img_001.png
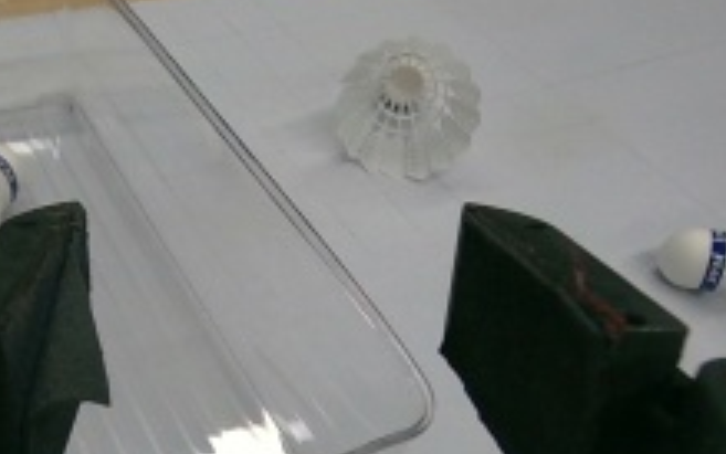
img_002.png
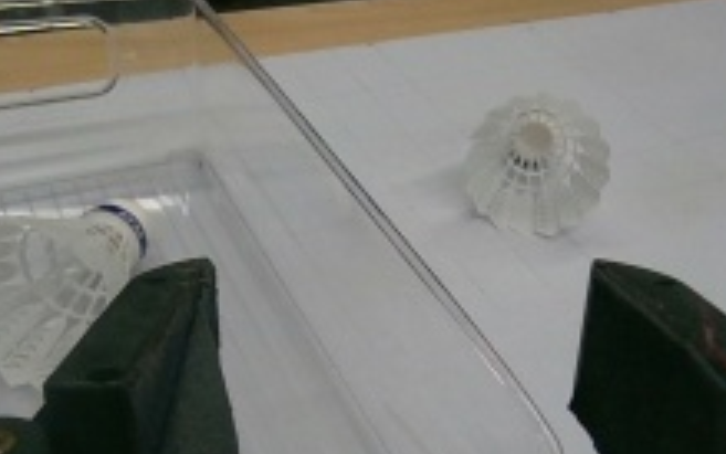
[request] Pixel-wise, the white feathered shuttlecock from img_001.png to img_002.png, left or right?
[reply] right
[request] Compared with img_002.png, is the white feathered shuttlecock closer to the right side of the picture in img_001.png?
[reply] no
